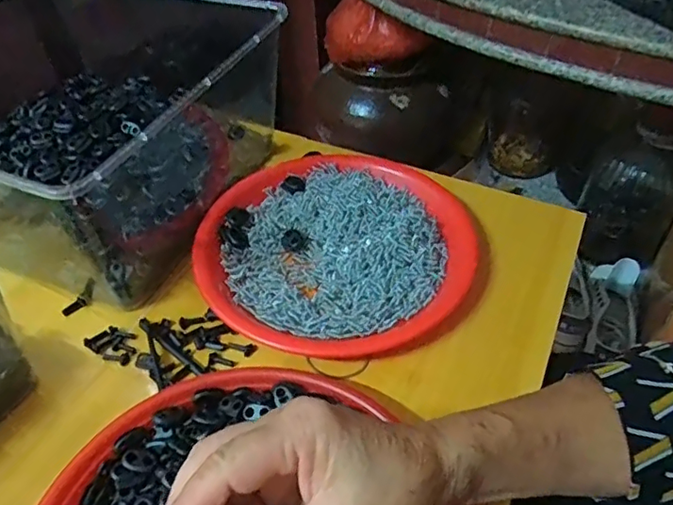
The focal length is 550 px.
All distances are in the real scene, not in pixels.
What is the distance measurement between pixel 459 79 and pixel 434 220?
2.053 ft

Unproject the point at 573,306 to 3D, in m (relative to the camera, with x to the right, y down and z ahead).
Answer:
(0.416, 0.095, 0.971)

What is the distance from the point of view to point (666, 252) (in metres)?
0.977

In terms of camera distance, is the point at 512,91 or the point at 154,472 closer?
the point at 154,472

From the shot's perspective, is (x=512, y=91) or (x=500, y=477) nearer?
(x=500, y=477)

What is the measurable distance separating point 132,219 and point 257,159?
0.161 meters

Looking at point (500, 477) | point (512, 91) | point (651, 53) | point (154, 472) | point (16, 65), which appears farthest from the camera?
point (512, 91)

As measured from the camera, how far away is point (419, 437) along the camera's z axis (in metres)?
0.249

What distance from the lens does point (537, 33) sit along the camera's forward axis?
610 millimetres

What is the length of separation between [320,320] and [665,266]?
840 mm

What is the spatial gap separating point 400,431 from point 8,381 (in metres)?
0.270

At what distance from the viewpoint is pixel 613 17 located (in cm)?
60.1

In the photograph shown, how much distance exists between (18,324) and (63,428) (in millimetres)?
107

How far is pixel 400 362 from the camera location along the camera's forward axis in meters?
0.398

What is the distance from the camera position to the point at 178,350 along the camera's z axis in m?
0.412

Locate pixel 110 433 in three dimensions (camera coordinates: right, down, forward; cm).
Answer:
(-13.8, 11.1, 33.7)

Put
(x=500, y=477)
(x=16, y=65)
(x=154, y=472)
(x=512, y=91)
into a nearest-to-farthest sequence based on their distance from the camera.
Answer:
(x=500, y=477), (x=154, y=472), (x=16, y=65), (x=512, y=91)

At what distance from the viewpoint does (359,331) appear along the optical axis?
409 mm

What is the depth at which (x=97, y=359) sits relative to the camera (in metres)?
0.408

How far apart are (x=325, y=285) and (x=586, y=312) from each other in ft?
2.274

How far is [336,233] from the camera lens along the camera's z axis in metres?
0.472

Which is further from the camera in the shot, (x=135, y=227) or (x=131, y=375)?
(x=135, y=227)

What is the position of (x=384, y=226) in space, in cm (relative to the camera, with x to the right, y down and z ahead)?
(4.0, -2.2, 46.6)
